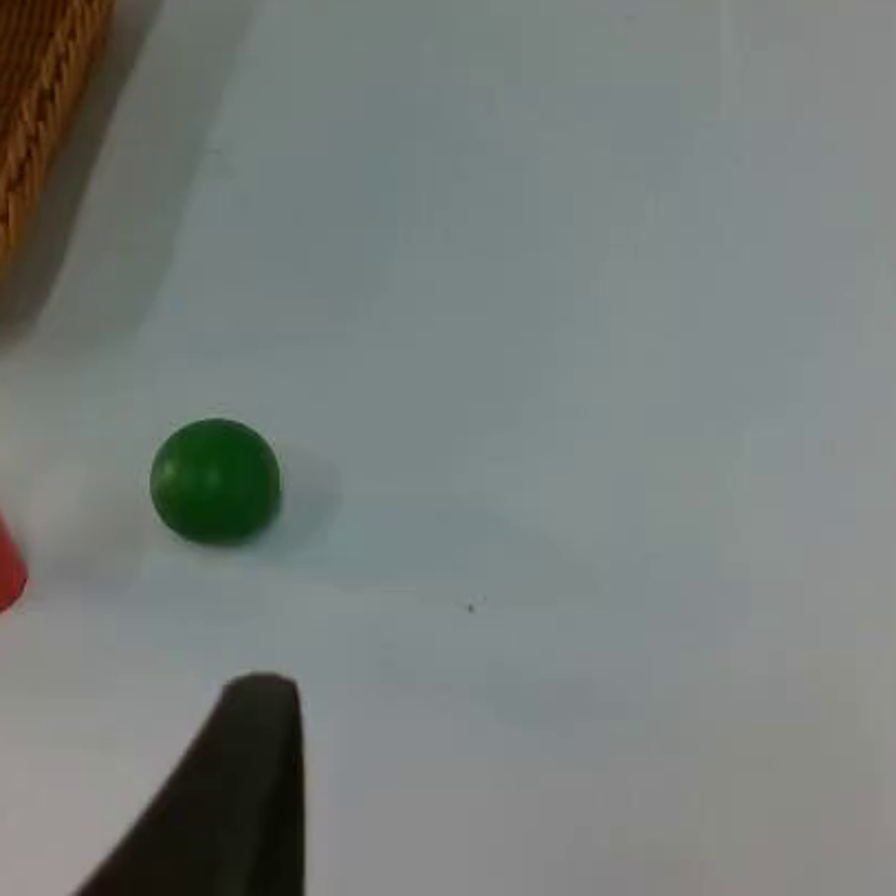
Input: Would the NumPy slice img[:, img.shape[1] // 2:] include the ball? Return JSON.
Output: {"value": "no"}
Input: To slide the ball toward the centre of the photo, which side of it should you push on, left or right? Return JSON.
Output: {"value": "left"}
